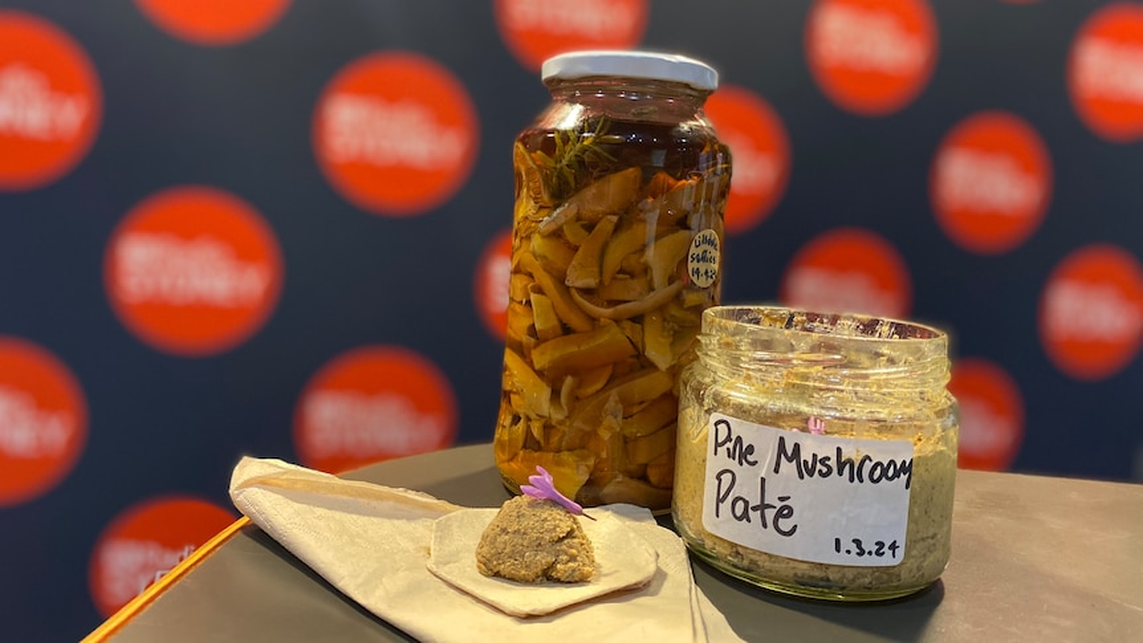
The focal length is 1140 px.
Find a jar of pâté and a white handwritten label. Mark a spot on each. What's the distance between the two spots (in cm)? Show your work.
Jar of pâté: pixel (818, 452), depth ≈ 35.1 cm
White handwritten label: pixel (806, 493), depth ≈ 35.2 cm
Offset in the image plane ≈ 1.3 cm
Depth offset = 35.2 − 35.1 = 0.1 cm
Distance = √(offset in the image plane² + depth offset²) = √(1.3² + 0.1²) = 1.3 cm
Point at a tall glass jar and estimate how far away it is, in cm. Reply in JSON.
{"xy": [609, 275], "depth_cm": 41.4}
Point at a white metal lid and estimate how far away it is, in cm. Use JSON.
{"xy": [631, 66], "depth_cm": 40.8}
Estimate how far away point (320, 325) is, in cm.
58.8
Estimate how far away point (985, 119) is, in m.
0.64
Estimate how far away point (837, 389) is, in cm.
35.8
